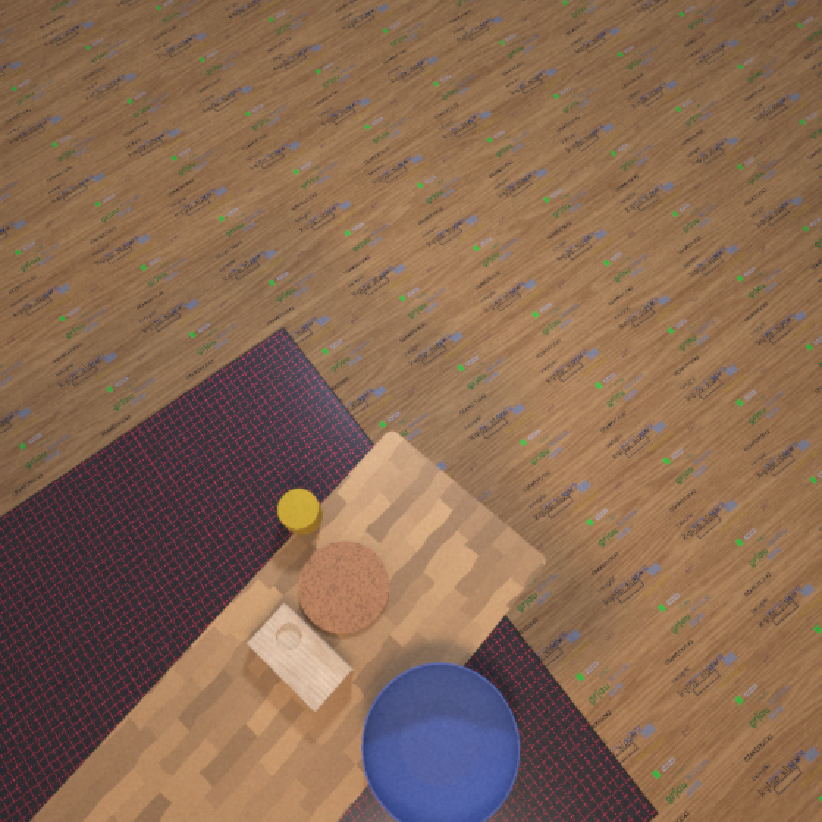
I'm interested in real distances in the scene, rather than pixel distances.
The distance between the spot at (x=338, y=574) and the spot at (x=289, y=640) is 8.6 centimeters.
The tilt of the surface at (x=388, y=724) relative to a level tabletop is 28 degrees.
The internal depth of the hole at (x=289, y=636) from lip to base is 0.6 centimeters.
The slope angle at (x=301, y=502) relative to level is 0 degrees.
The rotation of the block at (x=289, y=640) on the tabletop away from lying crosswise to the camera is 42 degrees.
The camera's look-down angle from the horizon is 72 degrees.
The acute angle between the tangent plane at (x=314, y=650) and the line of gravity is 90 degrees.
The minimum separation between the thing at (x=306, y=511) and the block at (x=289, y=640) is 7.7 centimeters.
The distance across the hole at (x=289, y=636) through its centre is 2.7 centimeters.
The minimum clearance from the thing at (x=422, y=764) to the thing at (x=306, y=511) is 18.0 centimeters.
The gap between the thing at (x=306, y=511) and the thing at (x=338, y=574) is 2.1 centimeters.
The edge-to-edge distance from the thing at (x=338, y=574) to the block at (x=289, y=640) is 0.6 centimeters.
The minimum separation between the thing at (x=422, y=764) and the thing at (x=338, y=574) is 6.6 centimeters.
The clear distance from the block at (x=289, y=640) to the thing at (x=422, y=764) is 3.9 centimeters.
